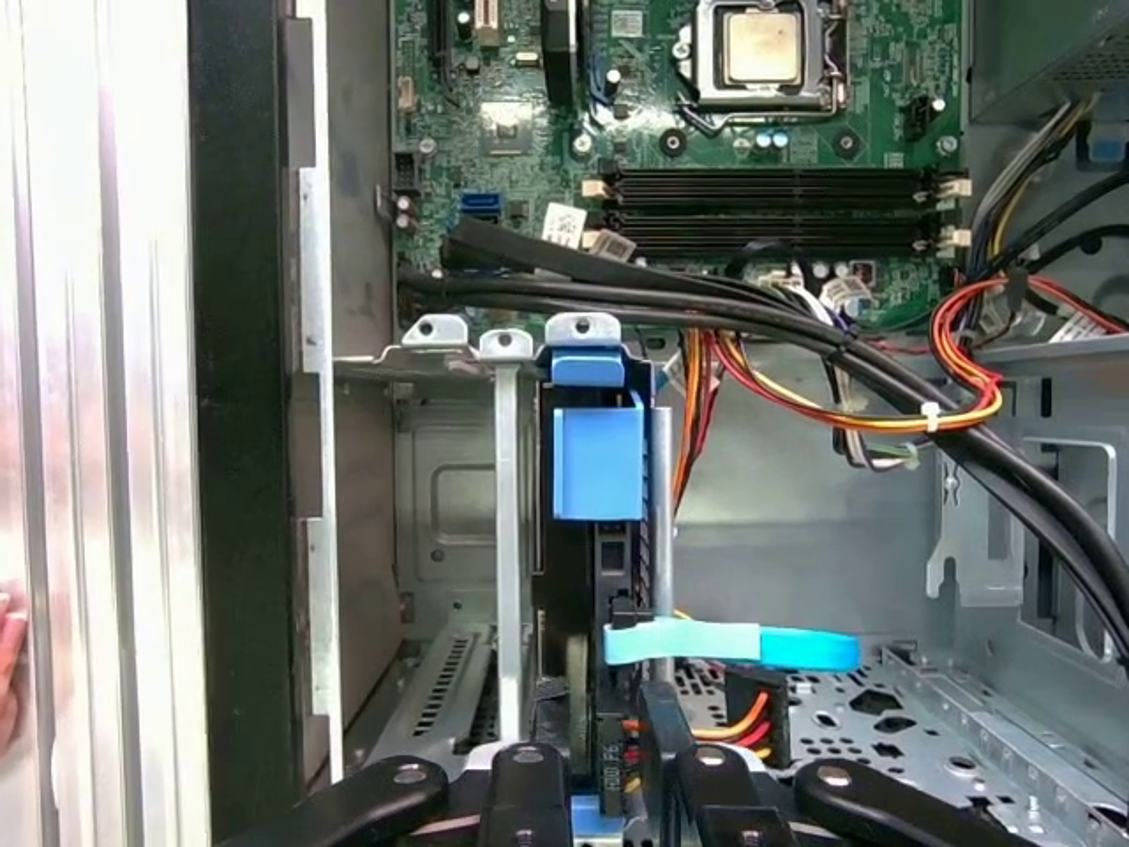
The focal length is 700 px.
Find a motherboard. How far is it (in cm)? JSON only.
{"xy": [699, 131], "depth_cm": 29.9}
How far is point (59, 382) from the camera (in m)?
0.32
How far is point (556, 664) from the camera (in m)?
0.17
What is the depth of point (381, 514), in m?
0.29
